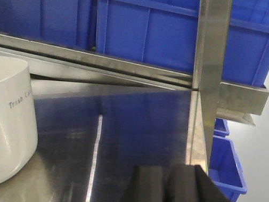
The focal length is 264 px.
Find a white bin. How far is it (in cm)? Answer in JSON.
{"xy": [12, 127], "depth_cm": 29.0}
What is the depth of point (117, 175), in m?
0.318
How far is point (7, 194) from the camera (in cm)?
28.7
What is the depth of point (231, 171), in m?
1.219
